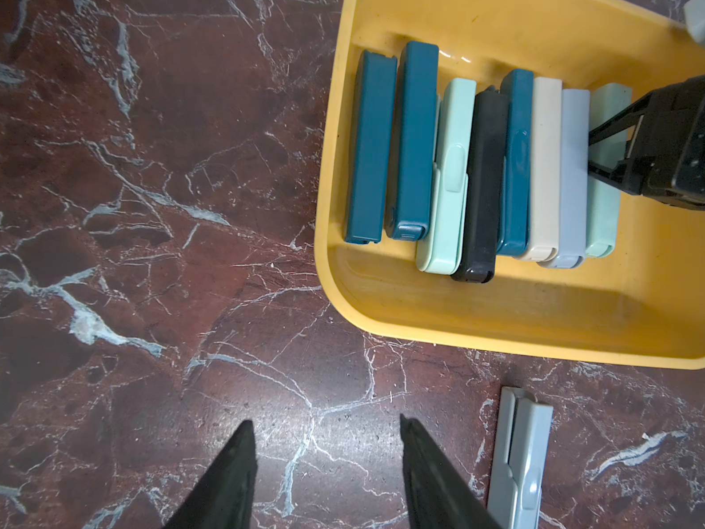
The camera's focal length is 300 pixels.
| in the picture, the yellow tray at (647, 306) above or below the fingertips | above |
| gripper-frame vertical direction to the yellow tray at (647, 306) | down |
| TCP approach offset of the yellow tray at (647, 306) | 7.0 inches |
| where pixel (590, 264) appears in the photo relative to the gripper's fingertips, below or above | above |
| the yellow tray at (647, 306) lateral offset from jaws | right: 12.3 inches |
